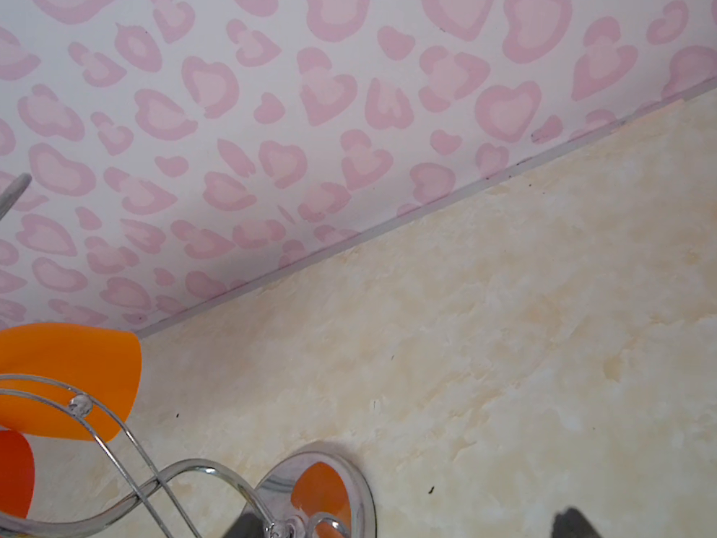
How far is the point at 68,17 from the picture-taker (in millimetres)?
487

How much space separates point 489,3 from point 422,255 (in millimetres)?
251

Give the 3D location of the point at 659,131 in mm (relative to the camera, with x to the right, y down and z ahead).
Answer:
(310, -132, 468)

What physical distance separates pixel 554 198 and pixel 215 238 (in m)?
0.445

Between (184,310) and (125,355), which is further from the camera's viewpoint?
(184,310)

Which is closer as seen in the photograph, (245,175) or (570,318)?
(570,318)

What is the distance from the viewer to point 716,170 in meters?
0.411

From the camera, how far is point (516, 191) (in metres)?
0.528

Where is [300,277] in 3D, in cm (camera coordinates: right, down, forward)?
(-7.3, 1.1, 65.7)

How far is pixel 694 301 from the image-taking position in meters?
0.364

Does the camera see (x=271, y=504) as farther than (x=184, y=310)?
No

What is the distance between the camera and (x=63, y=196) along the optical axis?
643 millimetres

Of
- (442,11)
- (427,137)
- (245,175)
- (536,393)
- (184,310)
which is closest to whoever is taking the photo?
(536,393)

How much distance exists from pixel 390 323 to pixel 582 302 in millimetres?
199

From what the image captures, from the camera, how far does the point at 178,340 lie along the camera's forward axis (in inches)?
28.75

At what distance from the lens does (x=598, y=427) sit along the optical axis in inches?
14.02

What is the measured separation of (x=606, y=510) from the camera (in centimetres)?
32.6

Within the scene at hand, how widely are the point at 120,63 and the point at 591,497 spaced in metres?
0.566

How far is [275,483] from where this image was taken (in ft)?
1.560

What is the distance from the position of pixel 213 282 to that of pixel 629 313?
57.2 centimetres

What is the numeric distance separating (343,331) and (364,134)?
0.213 metres

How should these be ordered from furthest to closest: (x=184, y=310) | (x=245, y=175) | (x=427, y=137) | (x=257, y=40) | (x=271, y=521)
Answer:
(x=184, y=310)
(x=245, y=175)
(x=427, y=137)
(x=257, y=40)
(x=271, y=521)

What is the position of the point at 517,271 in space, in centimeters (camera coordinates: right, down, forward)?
(16.1, 0.2, 47.2)
